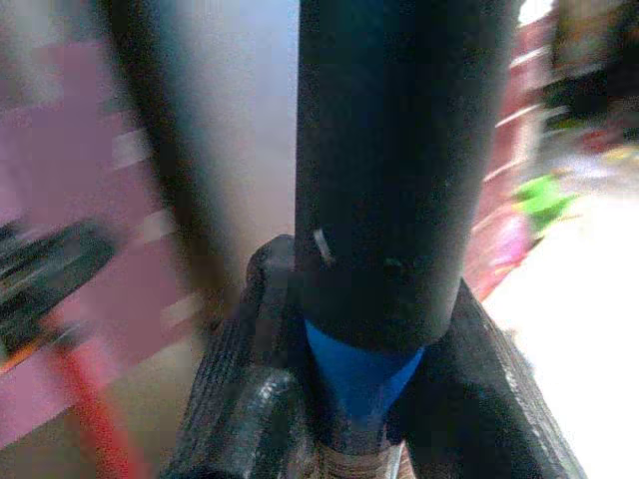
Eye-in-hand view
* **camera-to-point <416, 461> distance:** 3 inches.
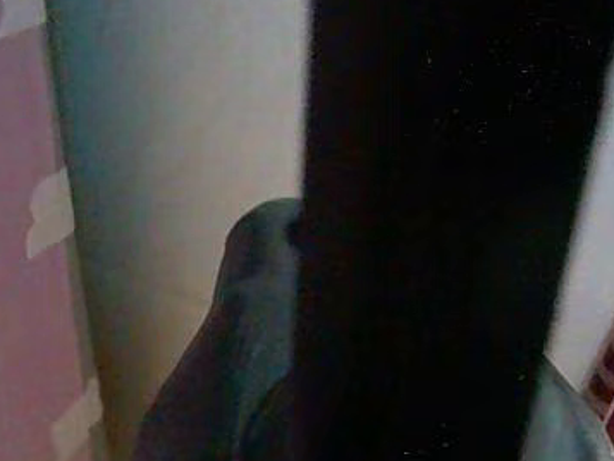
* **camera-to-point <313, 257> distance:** 2 inches.
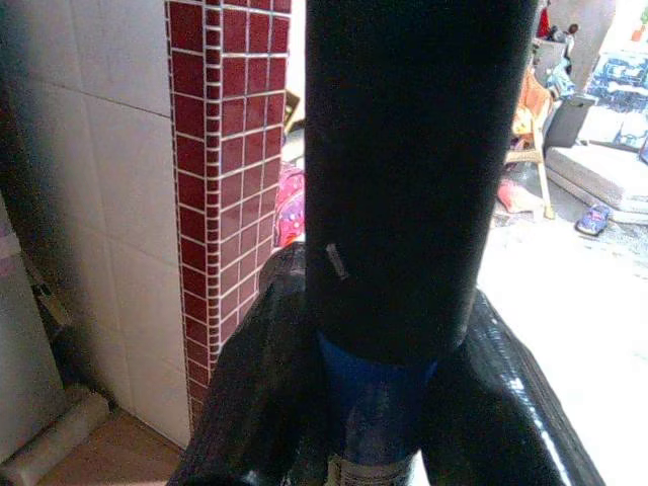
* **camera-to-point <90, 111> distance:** 23 inches.
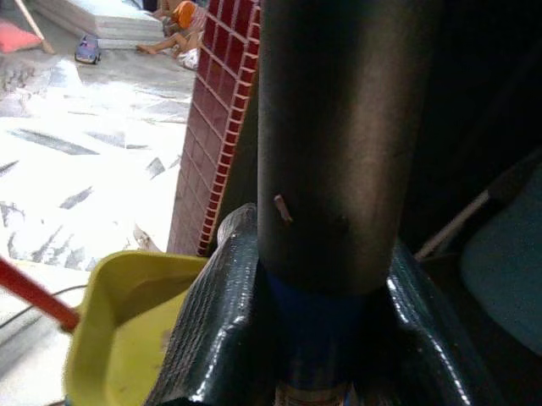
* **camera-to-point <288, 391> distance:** 3 inches.
